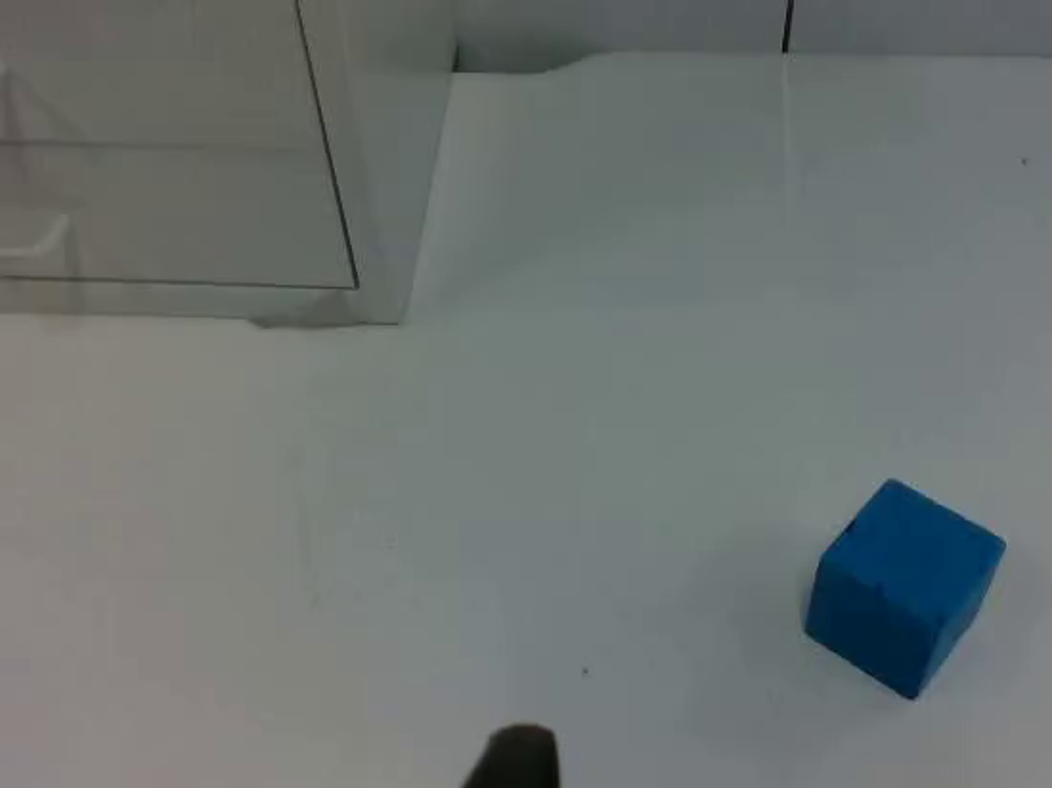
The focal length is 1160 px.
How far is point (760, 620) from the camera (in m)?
0.456
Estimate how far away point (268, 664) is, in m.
0.442
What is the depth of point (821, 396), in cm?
53.6
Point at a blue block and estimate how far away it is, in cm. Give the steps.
Pixel: (903, 584)
Opposite edges: (850, 661), (948, 508)
Apparent span = √((948 − 850)² + (661 − 508)²) = 182 px
Physical span ≈ 6.8 cm
Distance from the camera = focal length × physical span ÷ apparent span = 1160 × 6.8 ÷ 182 = 43.3 cm
